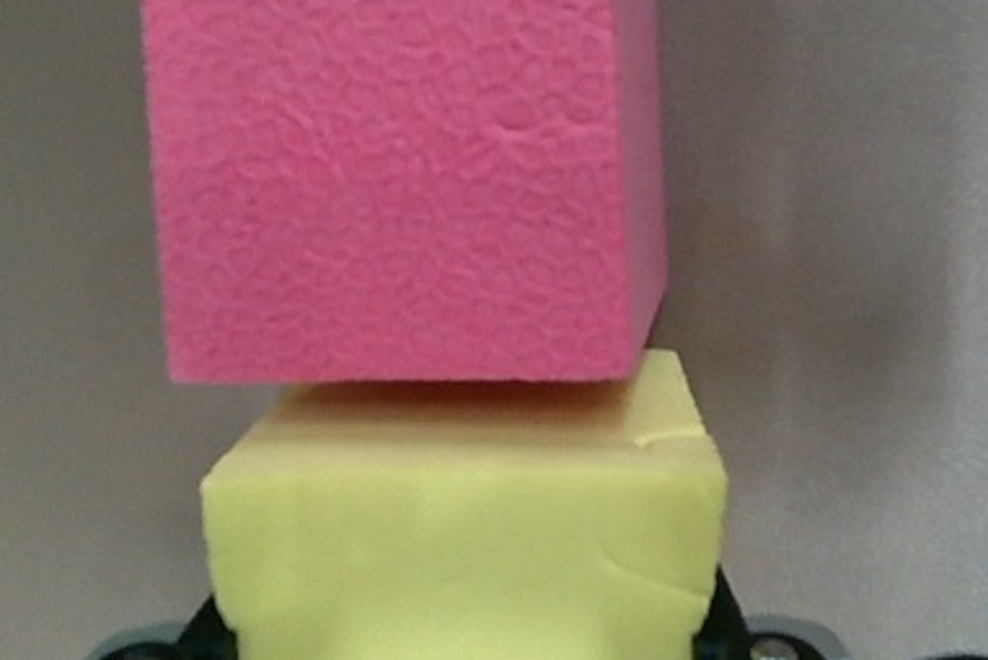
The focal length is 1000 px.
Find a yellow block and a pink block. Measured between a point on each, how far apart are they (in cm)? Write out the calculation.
Yellow block: at (466, 573), depth: about 11.8 cm
Pink block: at (402, 94), depth: about 11.8 cm
Difference in the image plane: about 5.7 cm
Depth difference = 11.8 - 11.8 = 0.0 cm
Distance = sqrt(difference in the image plane^2 + depth difference^2) = sqrt(5.7^2 + 0.0^2) = 5.7 cm
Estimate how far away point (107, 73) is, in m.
0.200
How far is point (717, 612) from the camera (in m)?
0.124
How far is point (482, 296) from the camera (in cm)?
11.7
